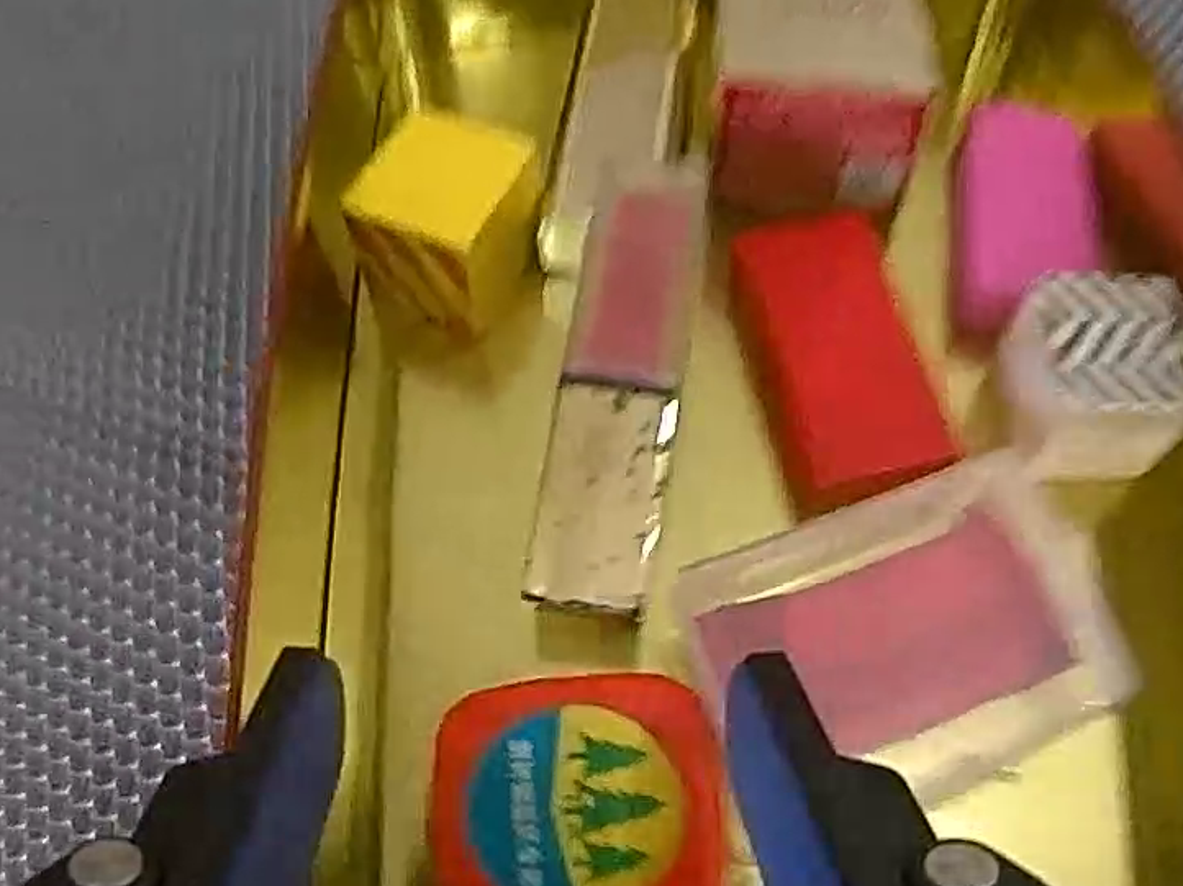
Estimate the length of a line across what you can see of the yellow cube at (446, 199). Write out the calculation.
True size ≈ 4.3 cm
Opposite edges: (408, 316), (473, 120)
Size in the image = √((473 − 408)² + (316 − 120)²) = 206 px
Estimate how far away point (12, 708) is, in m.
0.180
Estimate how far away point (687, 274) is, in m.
0.171
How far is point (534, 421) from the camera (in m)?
0.202
